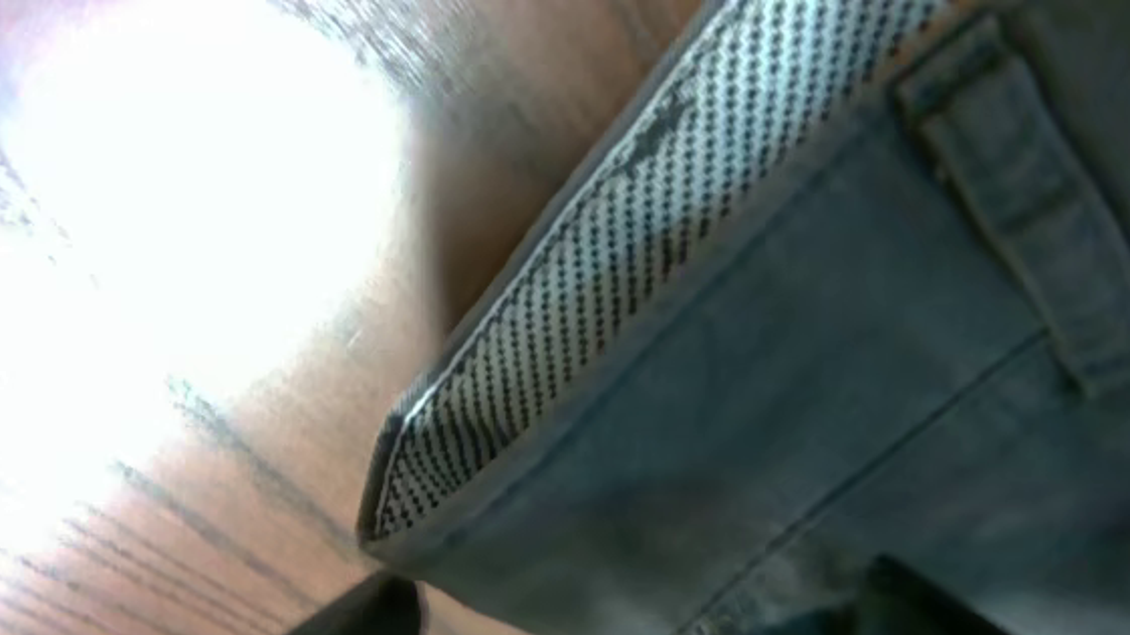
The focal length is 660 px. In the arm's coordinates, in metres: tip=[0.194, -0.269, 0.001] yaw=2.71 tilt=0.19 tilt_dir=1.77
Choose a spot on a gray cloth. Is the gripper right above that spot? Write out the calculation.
Gray cloth: pixel (947, 379)
Going straight down, the gripper lands at: (635, 595)
Gap right in the image ≈ 0.041 m
Gap up in the image ≈ 0.032 m
Image right, in the arm's axes = (cos(yaw), sin(yaw)) = (cos(2.71), sin(2.71)) = (-0.908, 0.418)
Image up, in the arm's axes = (-sin(yaw), cos(yaw)) = (-0.418, -0.908)
Move = gap right · image right + gap up · image up = 0.041 · (-0.908, 0.418) + 0.032 · (-0.418, -0.908) = (-0.051, -0.012) m
Target = tip + move = (0.194, -0.269) + (-0.051, -0.012) = (0.143, -0.281) m
Length of the move = √((-0.051)² + (-0.012)²) = 0.052 m
Lined up (within 0.02 m)? 0.052 ≥ 0.02, so no
